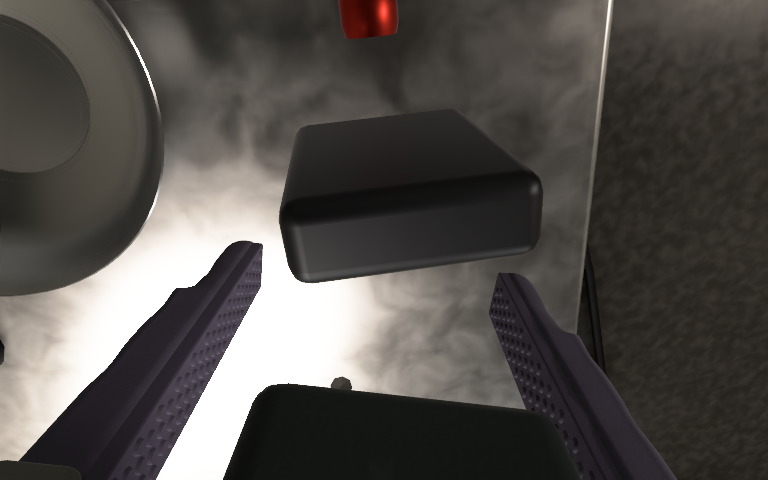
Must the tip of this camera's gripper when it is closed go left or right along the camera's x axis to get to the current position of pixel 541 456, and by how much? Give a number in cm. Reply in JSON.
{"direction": "right", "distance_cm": 1.6}

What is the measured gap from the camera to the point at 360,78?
1.536 feet

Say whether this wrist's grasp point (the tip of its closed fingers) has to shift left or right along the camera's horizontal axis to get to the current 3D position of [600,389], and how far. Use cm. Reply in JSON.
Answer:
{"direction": "right", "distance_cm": 5.1}

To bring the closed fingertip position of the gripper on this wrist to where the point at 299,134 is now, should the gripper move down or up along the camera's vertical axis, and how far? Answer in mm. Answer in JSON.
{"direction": "up", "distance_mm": 94}

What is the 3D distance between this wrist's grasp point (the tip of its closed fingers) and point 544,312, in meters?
0.06

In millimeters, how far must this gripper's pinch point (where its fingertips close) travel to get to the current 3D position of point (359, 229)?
77

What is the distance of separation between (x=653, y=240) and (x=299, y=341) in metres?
1.48

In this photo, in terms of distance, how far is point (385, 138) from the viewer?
0.33m

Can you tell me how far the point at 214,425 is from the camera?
0.65 m

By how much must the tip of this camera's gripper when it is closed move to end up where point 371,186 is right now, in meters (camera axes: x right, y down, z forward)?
(-0.005, -0.041, 0.079)

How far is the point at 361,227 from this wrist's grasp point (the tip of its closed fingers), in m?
0.08

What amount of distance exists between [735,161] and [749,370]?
990 mm

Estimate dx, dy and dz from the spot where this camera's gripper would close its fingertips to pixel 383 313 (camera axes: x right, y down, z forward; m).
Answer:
(0.001, 0.077, 0.427)

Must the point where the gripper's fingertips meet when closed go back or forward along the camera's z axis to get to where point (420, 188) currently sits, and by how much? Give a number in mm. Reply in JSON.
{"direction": "forward", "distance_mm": 74}

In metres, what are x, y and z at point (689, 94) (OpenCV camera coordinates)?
(0.913, -0.435, 1.435)

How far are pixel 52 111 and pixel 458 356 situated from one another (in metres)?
0.53

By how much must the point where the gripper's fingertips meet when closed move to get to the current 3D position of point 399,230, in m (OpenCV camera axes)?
(0.010, -0.019, 0.077)

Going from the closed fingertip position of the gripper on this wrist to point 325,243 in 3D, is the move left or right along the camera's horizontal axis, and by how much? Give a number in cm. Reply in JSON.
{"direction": "left", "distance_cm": 2.8}

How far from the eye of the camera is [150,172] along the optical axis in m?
0.43

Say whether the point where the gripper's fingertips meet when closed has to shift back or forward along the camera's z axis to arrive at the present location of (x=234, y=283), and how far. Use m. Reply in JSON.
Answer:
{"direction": "back", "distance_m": 0.034}
